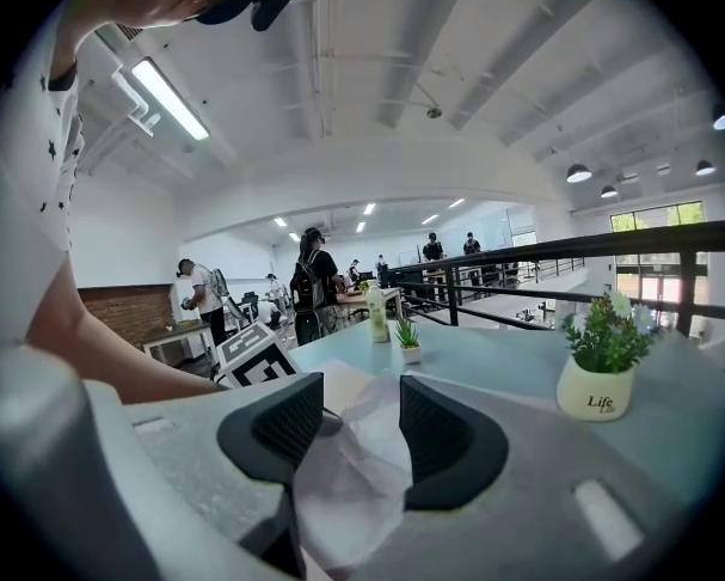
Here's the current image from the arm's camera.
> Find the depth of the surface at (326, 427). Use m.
0.20 metres
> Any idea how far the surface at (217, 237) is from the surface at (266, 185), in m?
1.96 metres
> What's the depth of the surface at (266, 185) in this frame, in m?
2.23 metres
